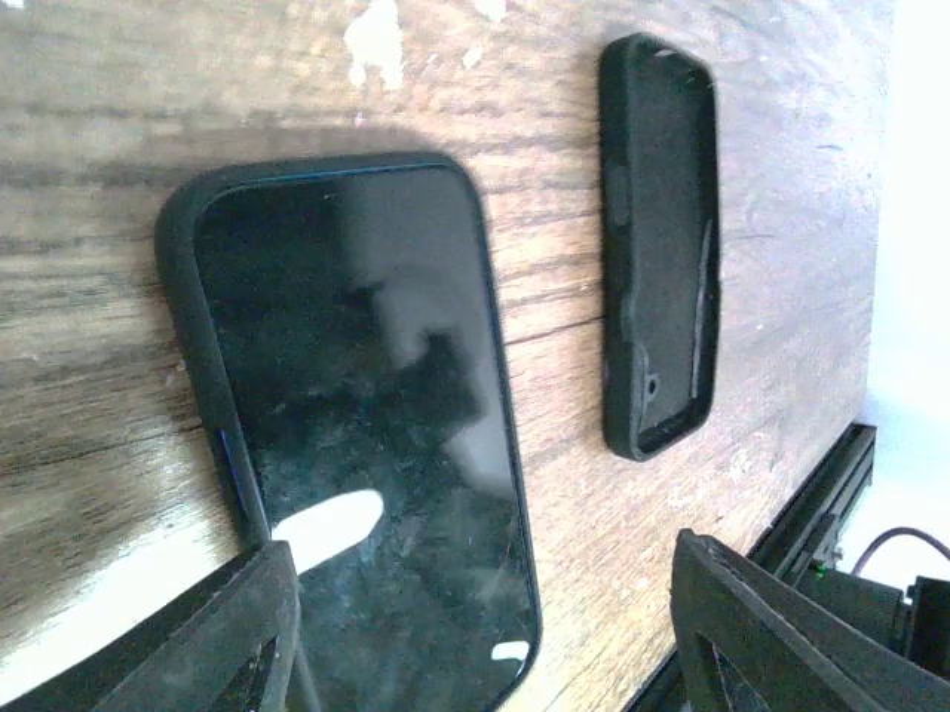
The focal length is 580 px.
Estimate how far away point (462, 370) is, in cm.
14.4
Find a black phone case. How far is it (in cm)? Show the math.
Pixel: (661, 245)
Opposite edges: (657, 39), (663, 449)
Size in pixels = √((663 − 657)² + (449 − 39)²) = 410 px
Real size ≈ 15.4 cm
Depth = focal length × real size / size in pixels = 580 × 15.4 / 410 = 21.8 cm
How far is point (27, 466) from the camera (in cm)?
9.0
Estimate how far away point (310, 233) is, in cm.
11.0
